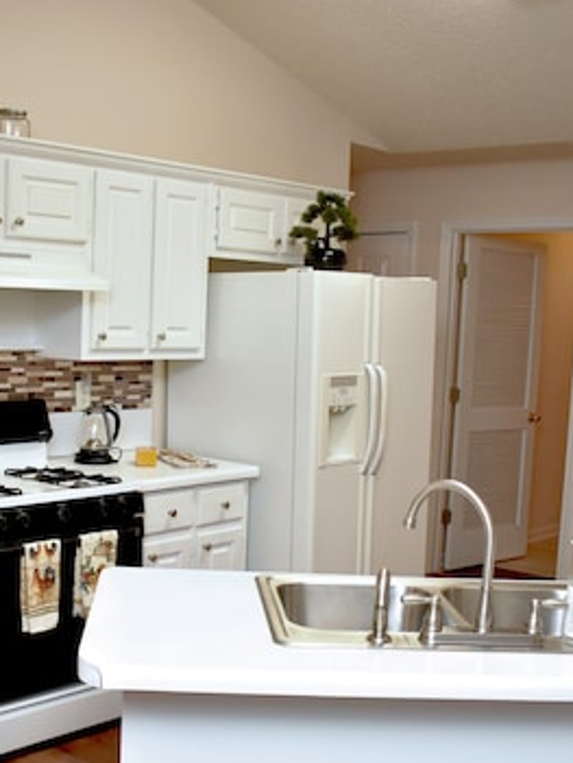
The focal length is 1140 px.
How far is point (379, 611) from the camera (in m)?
2.303
